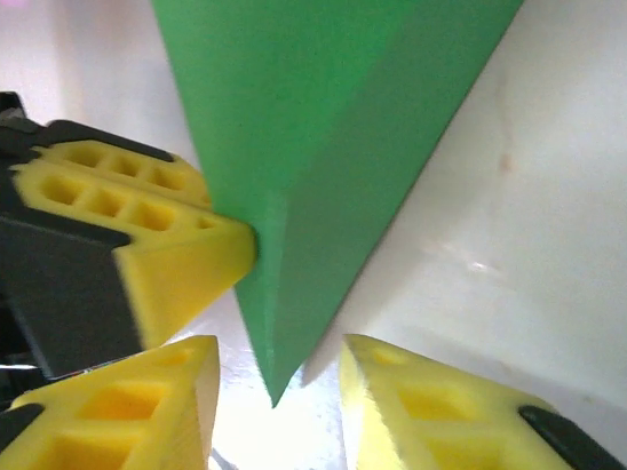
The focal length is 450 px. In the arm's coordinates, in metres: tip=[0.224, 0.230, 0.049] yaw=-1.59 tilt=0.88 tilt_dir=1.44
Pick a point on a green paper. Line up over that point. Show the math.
Green paper: pixel (330, 45)
Spot straight below the gripper: (407, 283)
Gap right in the image ≈ -0.006 m
Gap up in the image ≈ 0.062 m
Image right, in the arm's axes = (cos(yaw), sin(yaw)) = (cos(-1.59), sin(-1.59)) = (-0.019, -1.000)
Image up, in the arm's axes = (-sin(yaw), cos(yaw)) = (1.000, -0.019)
Move = gap right * image right + gap up * image up = -0.006 * (-0.019, -1.000) + 0.062 * (1.000, -0.019) = (0.062, 0.005) m
New position = tip + move = (0.224, 0.230) + (0.062, 0.005) = (0.286, 0.235) m
Length of the move = sqrt(0.062^2 + 0.005^2) = 0.062 m
Lined up to begin with (within 0.02 m)? 0.062 >= 0.02, so no
